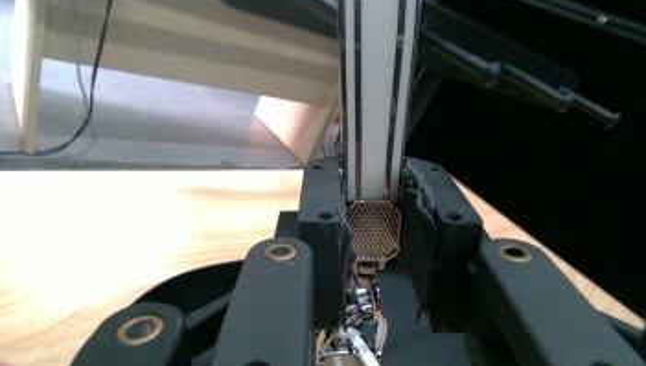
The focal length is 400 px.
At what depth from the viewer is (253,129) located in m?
2.211

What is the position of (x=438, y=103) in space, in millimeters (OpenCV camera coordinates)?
(429, -293, 1469)

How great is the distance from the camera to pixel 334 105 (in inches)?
76.22

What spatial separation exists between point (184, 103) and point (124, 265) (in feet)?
6.713

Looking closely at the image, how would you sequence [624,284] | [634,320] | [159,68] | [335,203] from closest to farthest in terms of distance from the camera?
1. [335,203]
2. [634,320]
3. [624,284]
4. [159,68]

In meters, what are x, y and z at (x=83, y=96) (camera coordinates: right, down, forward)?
(-0.890, -0.322, 1.498)

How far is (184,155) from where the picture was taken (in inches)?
66.97

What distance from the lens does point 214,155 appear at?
179.8 cm

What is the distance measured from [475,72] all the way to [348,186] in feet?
0.249

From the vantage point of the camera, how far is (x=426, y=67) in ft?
0.598

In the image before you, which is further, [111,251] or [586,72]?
[586,72]

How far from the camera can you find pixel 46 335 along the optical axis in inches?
7.37

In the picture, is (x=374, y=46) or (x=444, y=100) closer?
(x=374, y=46)

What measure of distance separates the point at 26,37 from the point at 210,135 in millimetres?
851

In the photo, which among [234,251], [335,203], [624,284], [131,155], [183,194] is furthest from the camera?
[131,155]

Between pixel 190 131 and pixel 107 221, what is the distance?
1.734m

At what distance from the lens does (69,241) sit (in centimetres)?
23.8

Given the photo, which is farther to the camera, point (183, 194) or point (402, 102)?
point (183, 194)

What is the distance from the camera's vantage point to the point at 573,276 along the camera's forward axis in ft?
1.604

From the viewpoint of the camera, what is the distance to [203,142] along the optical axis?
186.5 cm

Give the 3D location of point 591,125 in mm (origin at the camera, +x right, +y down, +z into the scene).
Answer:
(766, -163, 1117)

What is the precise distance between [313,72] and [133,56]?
75.9 cm

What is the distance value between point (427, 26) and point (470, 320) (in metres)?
0.127
